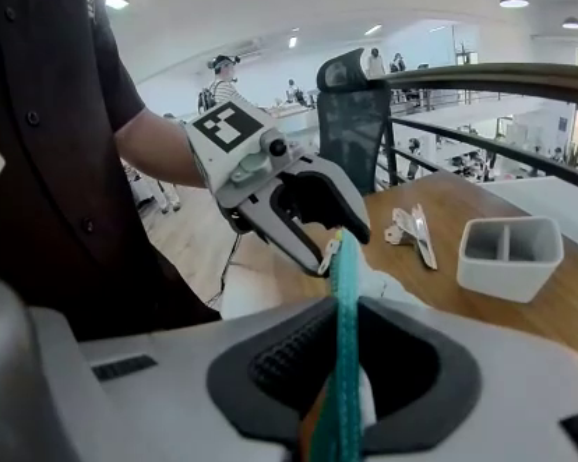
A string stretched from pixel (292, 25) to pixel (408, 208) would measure 427 centimetres.
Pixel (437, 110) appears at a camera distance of 345 centimetres.
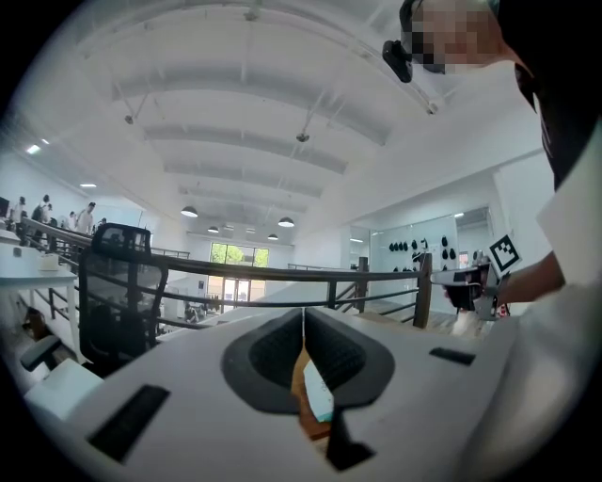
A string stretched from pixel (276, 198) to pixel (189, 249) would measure 446 centimetres.
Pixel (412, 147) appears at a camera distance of 180 centimetres.
